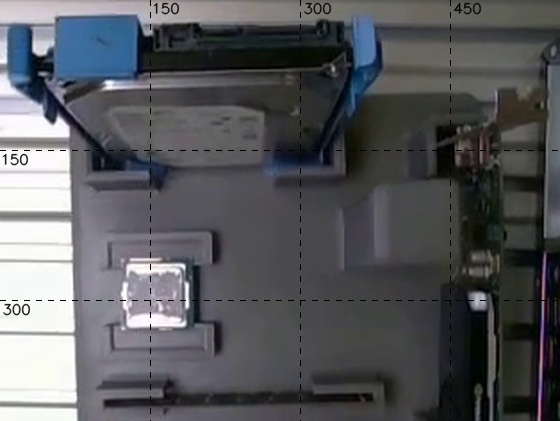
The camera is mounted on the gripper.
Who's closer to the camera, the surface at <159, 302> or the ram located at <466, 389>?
The ram located at <466, 389>.
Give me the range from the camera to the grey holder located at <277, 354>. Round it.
About 0.37 m.
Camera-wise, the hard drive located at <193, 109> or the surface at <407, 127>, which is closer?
The hard drive located at <193, 109>.
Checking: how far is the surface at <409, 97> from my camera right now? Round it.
About 0.38 m.
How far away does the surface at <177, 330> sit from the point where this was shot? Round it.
About 0.36 m.
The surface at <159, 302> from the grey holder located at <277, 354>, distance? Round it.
About 0.07 m.
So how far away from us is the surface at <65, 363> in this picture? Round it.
About 0.37 m.
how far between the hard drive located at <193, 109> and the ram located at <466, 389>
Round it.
About 0.16 m.
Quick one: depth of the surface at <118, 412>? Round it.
About 0.36 m.
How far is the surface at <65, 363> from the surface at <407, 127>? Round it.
About 0.22 m.
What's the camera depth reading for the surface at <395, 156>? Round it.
About 0.38 m.
